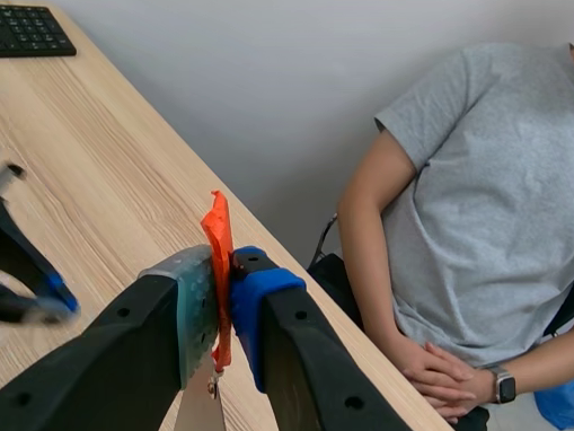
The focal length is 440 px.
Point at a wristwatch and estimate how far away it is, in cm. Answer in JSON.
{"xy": [505, 392], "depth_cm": 72.4}
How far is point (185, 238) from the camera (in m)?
0.544
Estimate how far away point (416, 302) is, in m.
0.756
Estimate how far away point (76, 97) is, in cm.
63.5
